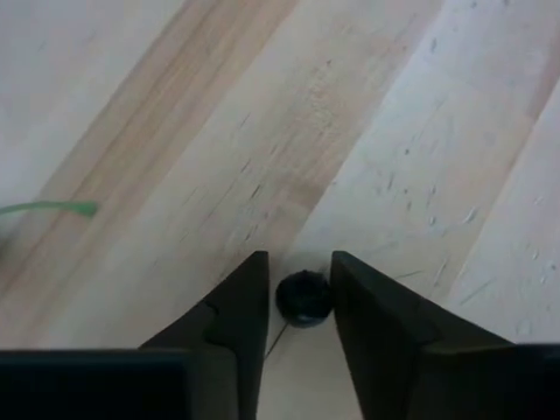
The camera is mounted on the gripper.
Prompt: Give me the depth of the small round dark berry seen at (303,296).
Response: 4 inches.

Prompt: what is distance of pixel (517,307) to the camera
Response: 4 inches.

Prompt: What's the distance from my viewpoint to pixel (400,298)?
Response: 3 inches.

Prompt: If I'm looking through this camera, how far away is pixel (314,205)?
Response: 4 inches.

